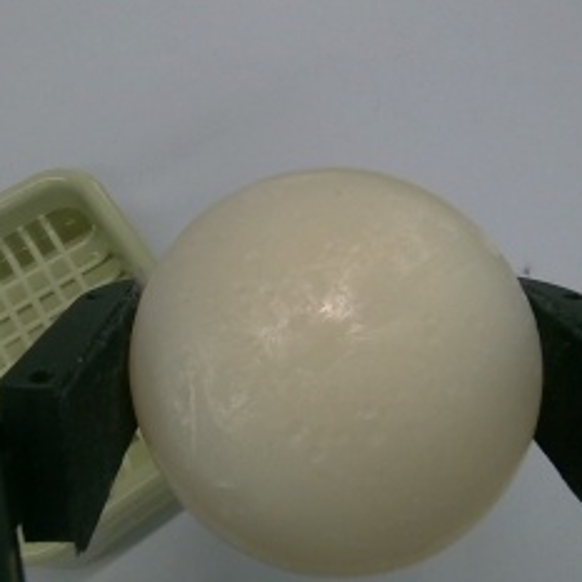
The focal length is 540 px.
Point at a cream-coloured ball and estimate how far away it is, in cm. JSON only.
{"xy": [335, 338], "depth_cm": 7.3}
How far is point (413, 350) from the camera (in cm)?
7.3
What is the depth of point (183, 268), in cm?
8.4
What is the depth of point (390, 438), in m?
0.070
